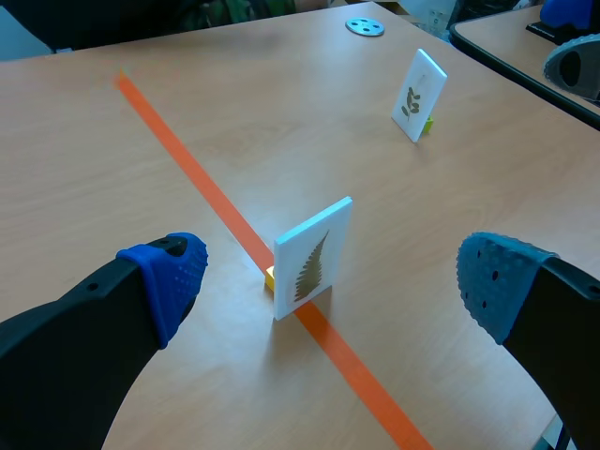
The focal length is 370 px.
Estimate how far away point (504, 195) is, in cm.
44.4
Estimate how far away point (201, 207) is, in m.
0.363
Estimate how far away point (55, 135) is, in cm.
39.4
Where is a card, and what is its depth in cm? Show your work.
Position in the image: (426, 79)
Edges: (403, 130), (433, 61)
Apparent size = √((433 − 403)² + (130 − 61)²) = 75 px
Physical size ≈ 9.2 cm
Distance from the camera = focal length × physical size / apparent size = 370 × 9.2 / 75 = 45.4 cm
